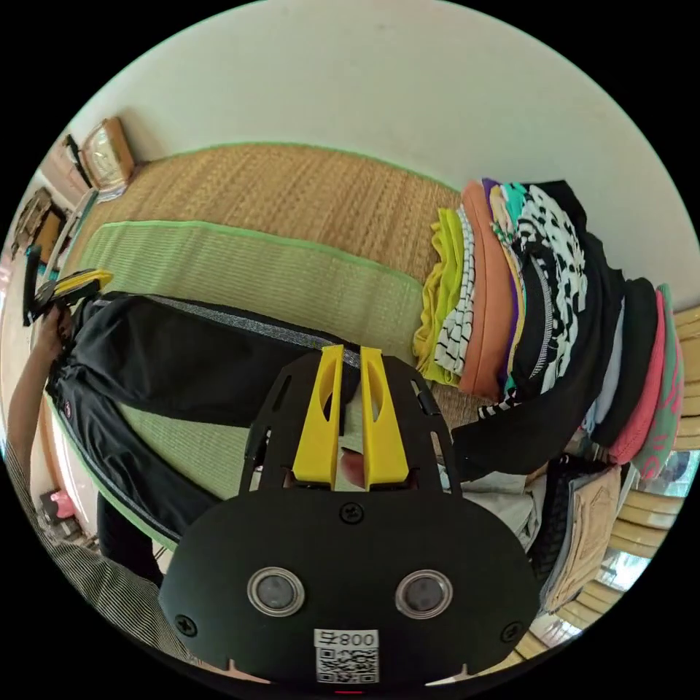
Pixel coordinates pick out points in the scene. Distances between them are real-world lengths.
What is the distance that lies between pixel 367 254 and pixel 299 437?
0.868 ft

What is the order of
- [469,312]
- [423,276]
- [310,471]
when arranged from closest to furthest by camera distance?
1. [310,471]
2. [469,312]
3. [423,276]

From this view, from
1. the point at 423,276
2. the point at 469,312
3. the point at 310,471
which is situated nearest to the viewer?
the point at 310,471

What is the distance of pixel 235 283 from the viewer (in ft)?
0.805

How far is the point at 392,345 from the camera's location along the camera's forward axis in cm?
25.6

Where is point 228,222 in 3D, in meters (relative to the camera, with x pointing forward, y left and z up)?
(0.250, 0.196, 0.213)

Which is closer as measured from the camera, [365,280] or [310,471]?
[310,471]

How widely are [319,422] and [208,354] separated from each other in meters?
0.233

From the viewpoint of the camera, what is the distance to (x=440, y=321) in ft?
0.739

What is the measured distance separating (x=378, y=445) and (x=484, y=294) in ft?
0.682

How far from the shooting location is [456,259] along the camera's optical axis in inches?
9.03

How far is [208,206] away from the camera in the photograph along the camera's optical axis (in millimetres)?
247

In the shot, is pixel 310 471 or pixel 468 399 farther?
pixel 468 399

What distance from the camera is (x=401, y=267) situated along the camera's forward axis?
0.881 feet

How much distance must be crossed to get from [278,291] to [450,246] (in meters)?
0.240

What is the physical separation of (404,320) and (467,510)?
0.781ft

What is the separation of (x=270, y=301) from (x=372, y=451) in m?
0.237

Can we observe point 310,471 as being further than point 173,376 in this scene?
No

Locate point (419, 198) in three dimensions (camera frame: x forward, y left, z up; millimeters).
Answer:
(284, -120, 276)

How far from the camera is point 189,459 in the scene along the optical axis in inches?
8.63

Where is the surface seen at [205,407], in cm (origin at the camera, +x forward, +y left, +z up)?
(22.4, 19.4, -6.8)

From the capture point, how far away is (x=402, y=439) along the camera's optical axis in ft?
0.230

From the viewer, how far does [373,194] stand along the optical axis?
0.278m
